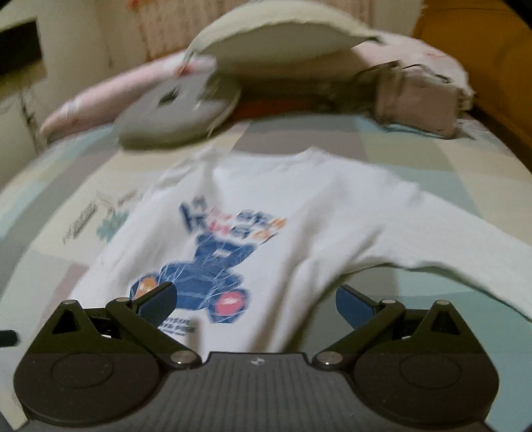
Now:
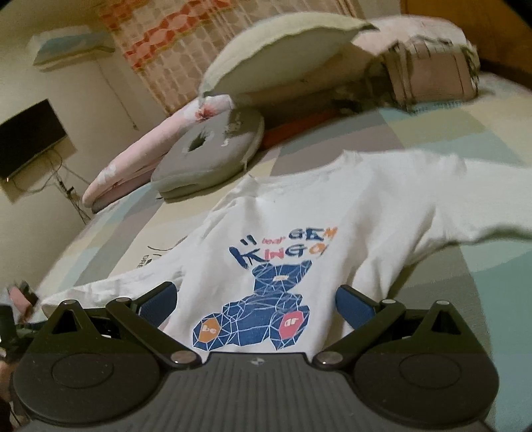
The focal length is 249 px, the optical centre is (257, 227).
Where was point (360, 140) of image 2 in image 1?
[328, 140]
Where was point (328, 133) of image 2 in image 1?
[299, 124]
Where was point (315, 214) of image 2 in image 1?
[268, 201]
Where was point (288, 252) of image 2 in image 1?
[234, 230]
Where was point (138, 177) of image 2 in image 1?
[100, 118]
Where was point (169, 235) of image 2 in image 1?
[119, 186]
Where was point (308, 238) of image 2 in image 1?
[256, 222]
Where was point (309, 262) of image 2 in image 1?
[253, 246]
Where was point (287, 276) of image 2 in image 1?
[228, 254]
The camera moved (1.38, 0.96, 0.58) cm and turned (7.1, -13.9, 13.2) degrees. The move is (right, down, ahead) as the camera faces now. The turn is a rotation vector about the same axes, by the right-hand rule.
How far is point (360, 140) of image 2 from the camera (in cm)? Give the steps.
Same point in image 1: (328, 140)
Lens distortion: too large to triangulate
Estimated depth ≈ 39.7 cm
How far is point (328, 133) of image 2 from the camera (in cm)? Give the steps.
Same point in image 1: (299, 124)
Lens distortion: too large to triangulate
Estimated depth ≈ 48.1 cm
